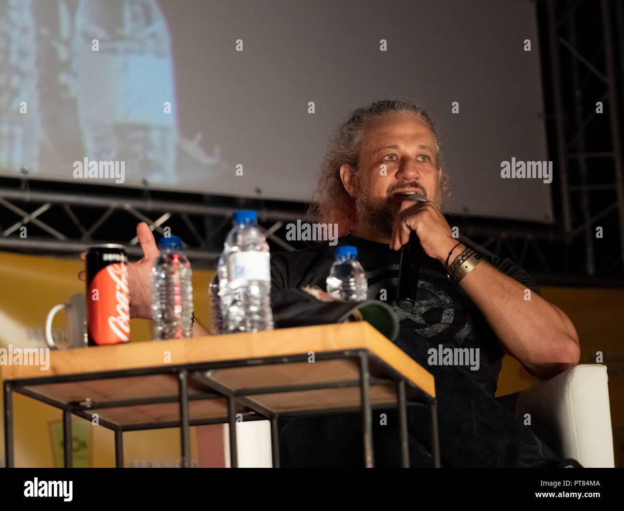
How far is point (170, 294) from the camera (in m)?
4.566
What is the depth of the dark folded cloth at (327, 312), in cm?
438.6
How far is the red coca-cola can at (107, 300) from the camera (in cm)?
439.3
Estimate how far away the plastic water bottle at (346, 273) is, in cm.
496.7
